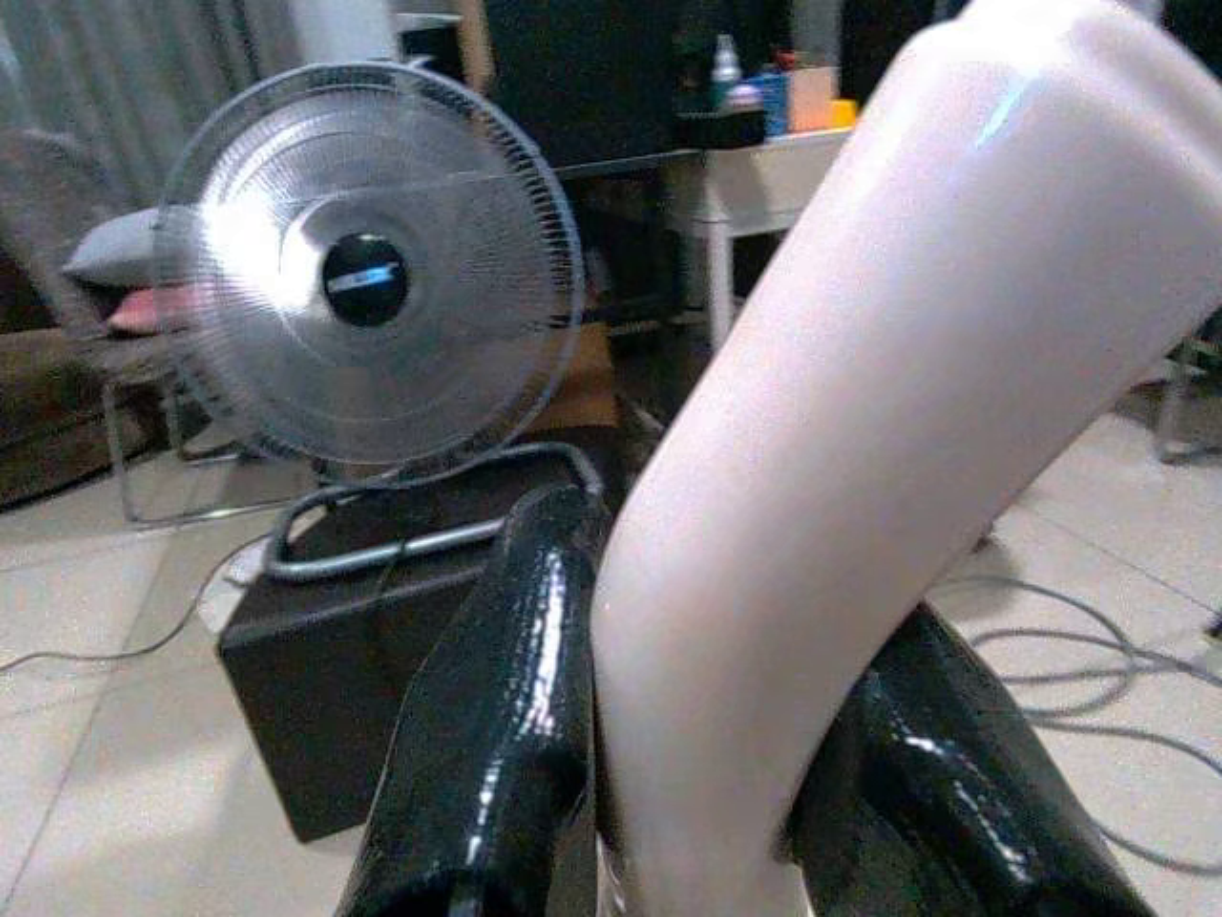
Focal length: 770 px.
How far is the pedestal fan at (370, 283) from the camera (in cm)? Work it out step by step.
Real span ≈ 49.9 cm
Endpoints: (320, 68), (432, 549)
Apparent span = √((432 − 320)² + (549 − 68)²) = 494 px
Distance = focal length × real span / apparent span = 770 × 49.9 / 494 = 77.8 cm
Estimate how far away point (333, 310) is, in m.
0.76
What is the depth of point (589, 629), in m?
0.07
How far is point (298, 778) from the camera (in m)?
0.82
